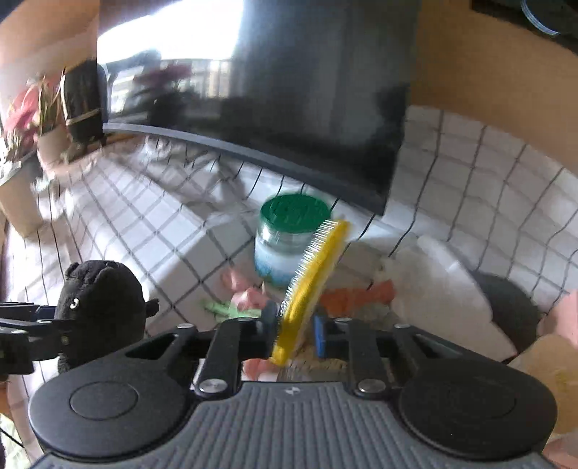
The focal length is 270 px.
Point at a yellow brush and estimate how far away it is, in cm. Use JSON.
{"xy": [311, 285], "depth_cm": 12.2}
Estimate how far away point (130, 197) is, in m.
0.320
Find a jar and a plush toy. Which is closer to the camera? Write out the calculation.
Jar: at (289, 235), depth ≈ 21.6 cm
Plush toy: at (99, 299), depth ≈ 12.4 cm
Compare the depths: 12.4 < 21.6
Closer to the camera: plush toy
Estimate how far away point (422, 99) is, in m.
0.244
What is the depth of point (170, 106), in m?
0.336
